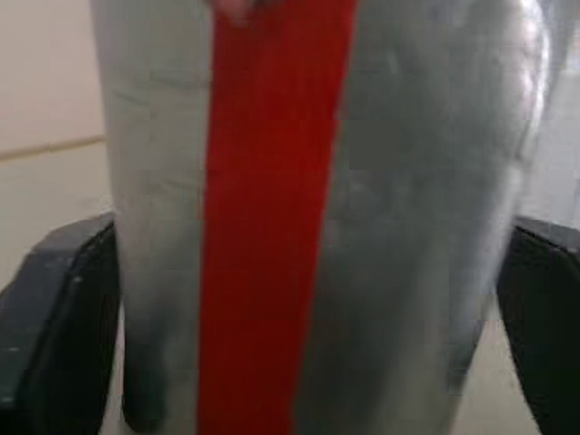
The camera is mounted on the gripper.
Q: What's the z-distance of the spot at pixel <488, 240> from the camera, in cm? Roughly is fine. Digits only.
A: 6
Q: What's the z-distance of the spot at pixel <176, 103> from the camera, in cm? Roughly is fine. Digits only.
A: 6
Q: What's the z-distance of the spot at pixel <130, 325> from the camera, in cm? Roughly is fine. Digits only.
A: 7
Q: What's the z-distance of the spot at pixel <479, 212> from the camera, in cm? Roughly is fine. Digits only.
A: 6
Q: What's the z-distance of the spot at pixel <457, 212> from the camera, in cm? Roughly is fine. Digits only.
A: 6
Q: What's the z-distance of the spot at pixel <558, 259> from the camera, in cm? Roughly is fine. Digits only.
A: 8
